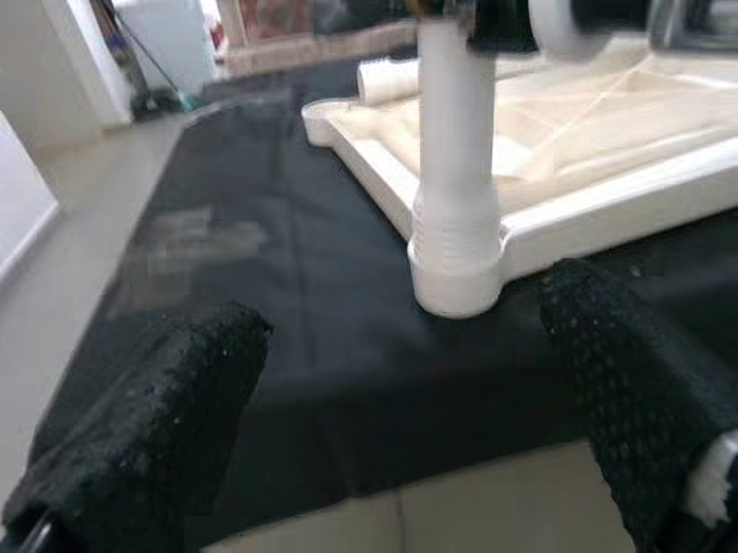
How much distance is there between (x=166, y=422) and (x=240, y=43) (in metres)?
1.32

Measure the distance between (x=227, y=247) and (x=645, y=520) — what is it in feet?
1.22

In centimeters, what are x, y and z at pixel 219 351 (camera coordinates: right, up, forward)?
(-2.6, -1.3, 7.9)

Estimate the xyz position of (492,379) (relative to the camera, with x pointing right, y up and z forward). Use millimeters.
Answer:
(68, -59, 267)

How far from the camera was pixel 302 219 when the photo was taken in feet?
1.36

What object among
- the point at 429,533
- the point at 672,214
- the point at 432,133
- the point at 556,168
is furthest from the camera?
the point at 429,533

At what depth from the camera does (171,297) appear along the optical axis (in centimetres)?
34.5

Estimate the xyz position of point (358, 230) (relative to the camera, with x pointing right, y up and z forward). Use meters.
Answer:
(-0.012, 0.038, 0.387)

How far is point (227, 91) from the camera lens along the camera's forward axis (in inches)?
32.65

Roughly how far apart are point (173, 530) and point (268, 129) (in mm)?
619

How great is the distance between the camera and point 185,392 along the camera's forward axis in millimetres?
67

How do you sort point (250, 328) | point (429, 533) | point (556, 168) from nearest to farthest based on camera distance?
point (250, 328) → point (556, 168) → point (429, 533)

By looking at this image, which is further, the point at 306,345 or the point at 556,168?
the point at 556,168

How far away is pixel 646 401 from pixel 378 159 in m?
0.39

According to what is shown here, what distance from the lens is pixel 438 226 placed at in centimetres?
24.7

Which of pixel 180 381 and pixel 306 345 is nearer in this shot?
pixel 180 381

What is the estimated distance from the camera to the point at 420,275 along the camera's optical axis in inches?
10.96

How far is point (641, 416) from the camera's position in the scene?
0.07 metres

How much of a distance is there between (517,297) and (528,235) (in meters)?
0.04

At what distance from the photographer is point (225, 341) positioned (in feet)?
0.27

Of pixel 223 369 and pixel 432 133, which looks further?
pixel 432 133

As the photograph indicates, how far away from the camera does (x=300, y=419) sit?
10.41 inches

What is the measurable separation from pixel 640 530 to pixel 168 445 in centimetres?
6.6
